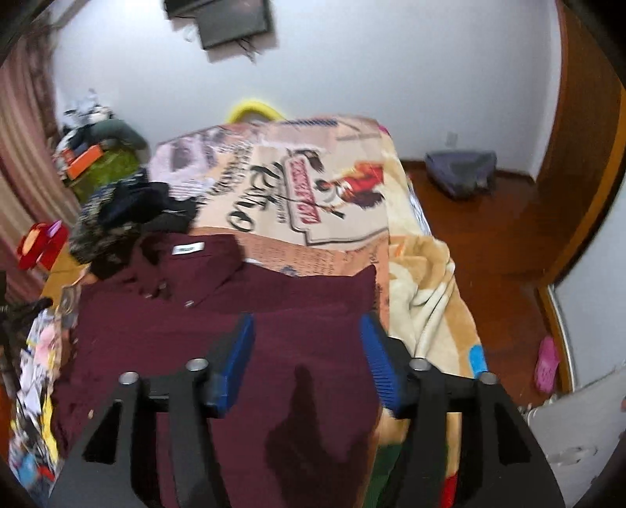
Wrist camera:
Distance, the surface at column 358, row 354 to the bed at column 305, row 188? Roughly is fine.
40 cm
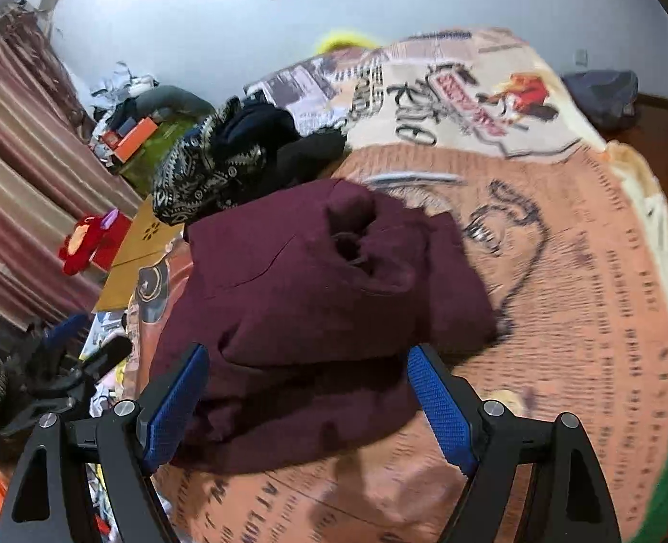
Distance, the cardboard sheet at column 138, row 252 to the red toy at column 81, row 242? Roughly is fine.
47 cm
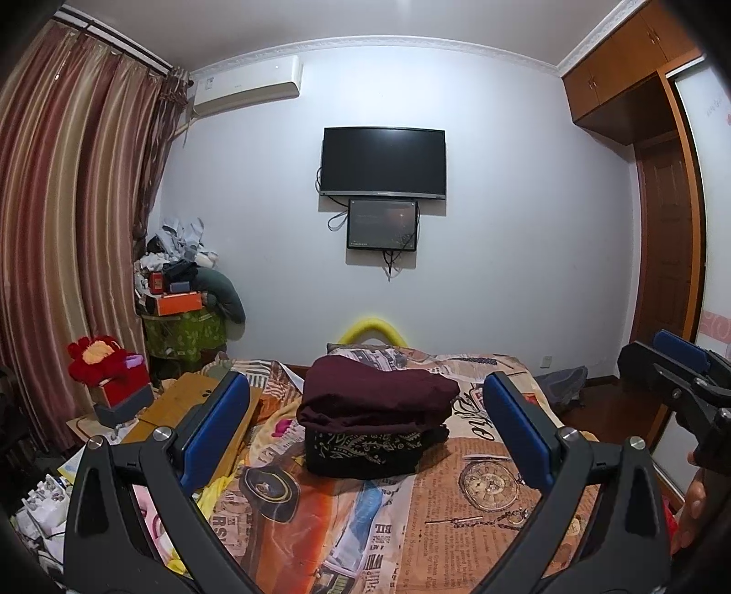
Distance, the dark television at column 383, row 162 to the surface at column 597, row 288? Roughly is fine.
175 cm
